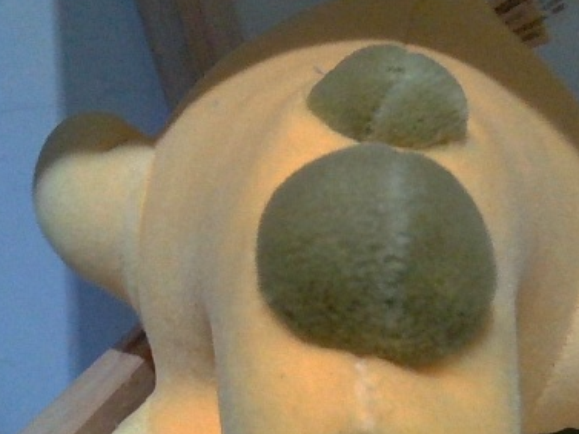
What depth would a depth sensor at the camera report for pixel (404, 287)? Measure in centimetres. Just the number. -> 5.6
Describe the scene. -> A soft, pale yellow-orange stuffed toy fills most of the view, with two dark olive rounded patches on it, one above the other. A rounded part sticks out on its left side. Behind it are a bluish surface and some brown wooden pieces.
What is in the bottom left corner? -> It looks like a piece of wood.
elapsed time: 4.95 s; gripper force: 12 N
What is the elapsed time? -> 4.95 s
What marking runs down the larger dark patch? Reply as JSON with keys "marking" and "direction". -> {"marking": "pale line", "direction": "vertical"}
